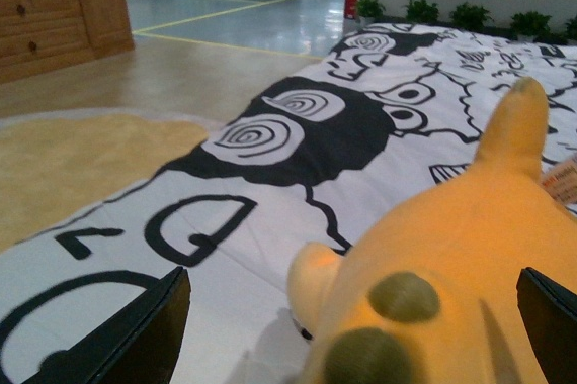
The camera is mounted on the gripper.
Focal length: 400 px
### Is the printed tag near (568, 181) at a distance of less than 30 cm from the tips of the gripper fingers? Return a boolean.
true

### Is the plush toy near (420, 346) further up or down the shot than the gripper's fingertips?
down

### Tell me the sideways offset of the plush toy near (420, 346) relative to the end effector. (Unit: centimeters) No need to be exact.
2 to the right

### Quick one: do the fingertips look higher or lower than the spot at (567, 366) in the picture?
higher

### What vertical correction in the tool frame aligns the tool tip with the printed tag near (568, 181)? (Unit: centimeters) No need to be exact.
3 down

